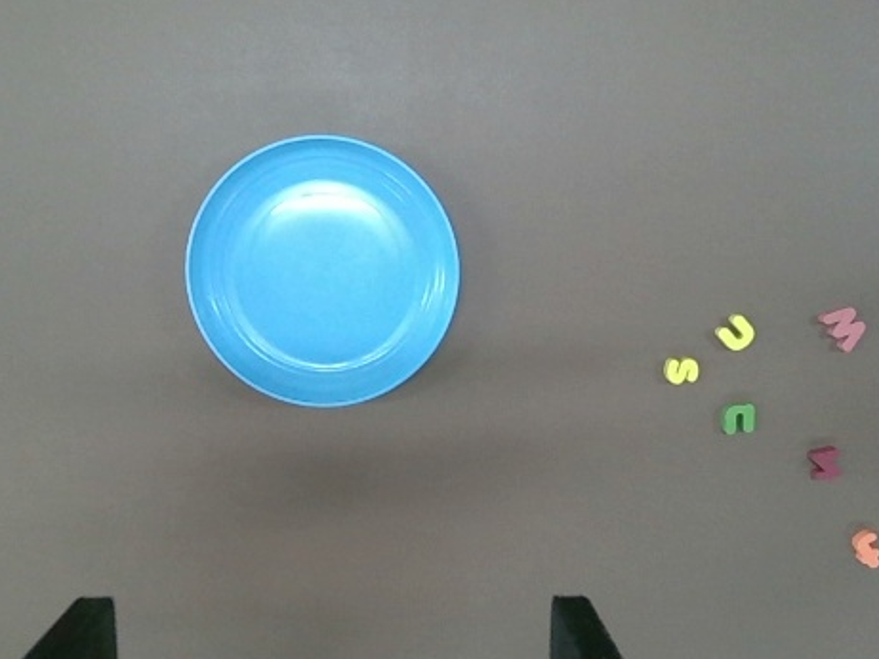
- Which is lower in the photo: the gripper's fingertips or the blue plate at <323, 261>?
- The gripper's fingertips.
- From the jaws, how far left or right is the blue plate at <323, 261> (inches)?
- Left 1.3 inches.
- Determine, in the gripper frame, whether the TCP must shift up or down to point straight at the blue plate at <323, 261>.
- Up.
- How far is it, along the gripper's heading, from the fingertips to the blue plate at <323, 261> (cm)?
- 39.8 centimetres.
